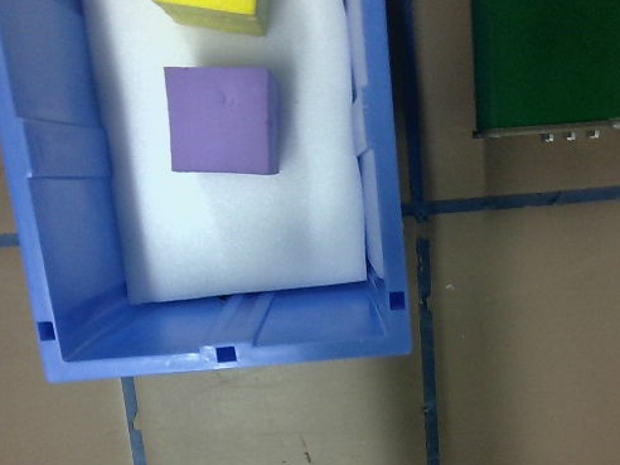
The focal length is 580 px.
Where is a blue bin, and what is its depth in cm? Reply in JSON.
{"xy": [95, 335], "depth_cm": 35.7}
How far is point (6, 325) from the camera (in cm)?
45.8
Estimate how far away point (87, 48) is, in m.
0.386
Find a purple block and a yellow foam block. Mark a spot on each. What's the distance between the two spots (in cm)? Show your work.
Purple block: pixel (224, 109), depth ≈ 33.8 cm
Yellow foam block: pixel (221, 8), depth ≈ 32.7 cm
Gap across the image ≈ 5.3 cm
Depth gap = 33.8 − 32.7 = 1.1 cm
Distance = √(gap across the image² + depth gap²) = √(5.3² + 1.1²) = 5.4 cm
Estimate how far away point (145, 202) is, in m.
0.405
